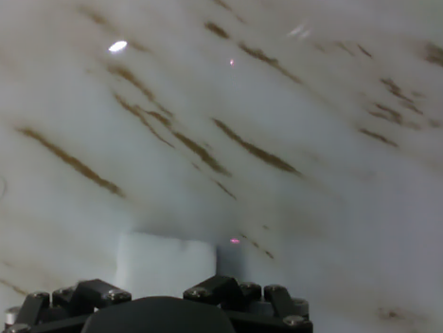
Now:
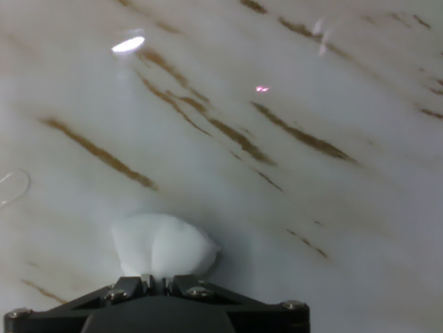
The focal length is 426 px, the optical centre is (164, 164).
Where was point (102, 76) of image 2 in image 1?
[75, 89]
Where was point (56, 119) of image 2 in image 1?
[31, 128]
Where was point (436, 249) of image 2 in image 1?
[368, 253]
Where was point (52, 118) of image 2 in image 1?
[28, 127]
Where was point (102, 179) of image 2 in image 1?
[74, 186]
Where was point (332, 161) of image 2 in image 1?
[281, 174]
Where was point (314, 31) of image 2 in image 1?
[270, 56]
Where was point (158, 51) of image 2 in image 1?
[128, 67]
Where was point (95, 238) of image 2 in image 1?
[66, 240]
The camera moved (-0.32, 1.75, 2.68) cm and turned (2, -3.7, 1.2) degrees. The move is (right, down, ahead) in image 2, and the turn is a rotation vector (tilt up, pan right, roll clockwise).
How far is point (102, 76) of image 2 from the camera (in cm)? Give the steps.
In image 1: (75, 89)
Lens distortion: small
With the camera's turn undone = (75, 89) rotated by (-2, 3.7, -1.2) degrees = (102, 107)
Shift in y = 107 - 76 = 31 px
Pixels from centre = 107 - 164 = -57 px
Depth = (focal length · move down - pixels from centre · move ahead) / shift = (426 · 1.75 - (-57) · 2.68) / 31 = (745.5 - (-152.76)) / 31 = 898.26 / 31 = 29.0 cm
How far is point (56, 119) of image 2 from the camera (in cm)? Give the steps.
In image 1: (31, 128)
Lens distortion: small
With the camera's turn undone = (31, 128) rotated by (-2, 3.7, -1.2) degrees = (60, 146)
Shift in y = 146 - 119 = 27 px
Pixels from centre = 146 - 164 = -18 px
Depth = (focal length · move down - pixels from centre · move ahead) / shift = (426 · 1.75 - (-18) · 2.68) / 27 = (745.5 - (-48.24)) / 27 = 793.74 / 27 = 29.4 cm
